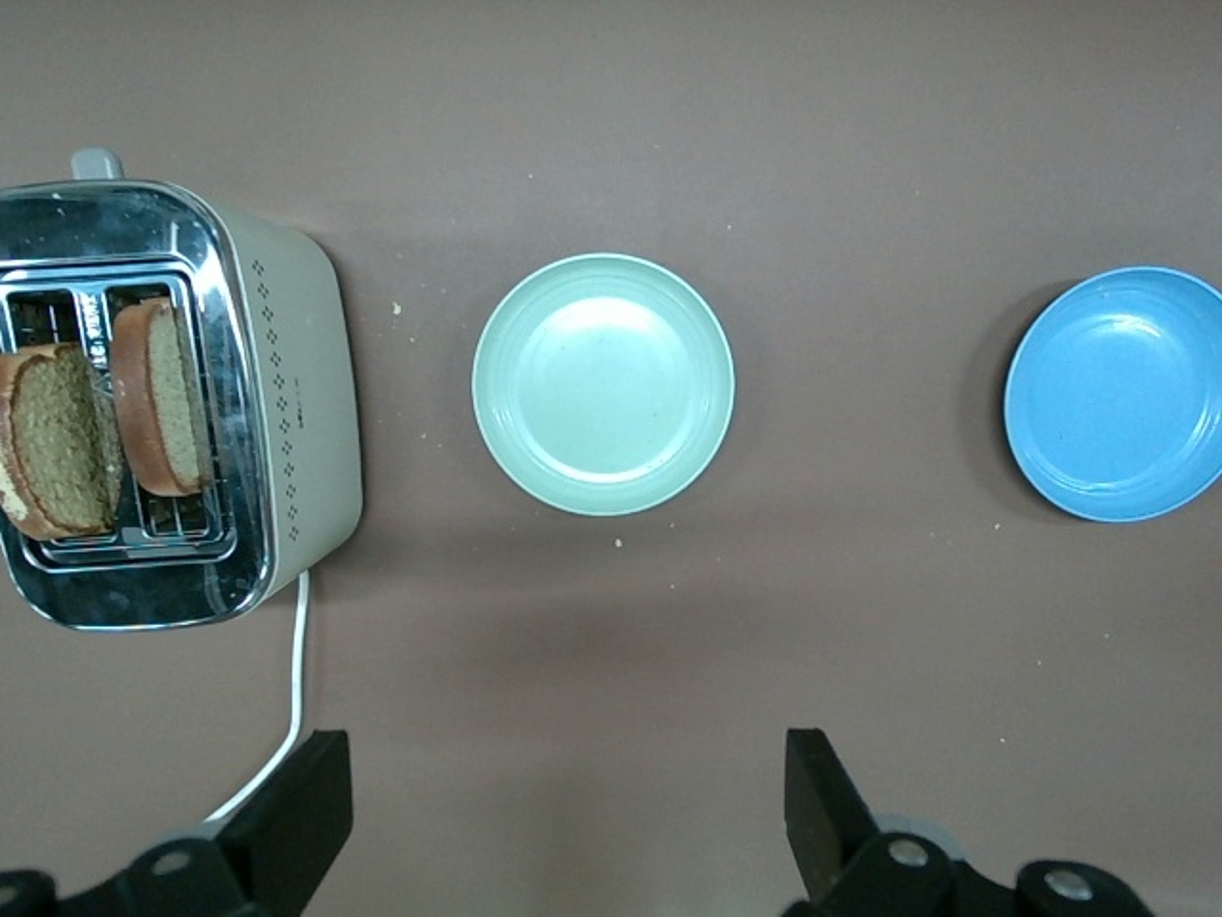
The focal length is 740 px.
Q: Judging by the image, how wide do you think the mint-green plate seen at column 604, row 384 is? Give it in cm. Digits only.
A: 20.0
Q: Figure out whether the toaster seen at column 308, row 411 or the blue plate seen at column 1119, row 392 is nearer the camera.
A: toaster
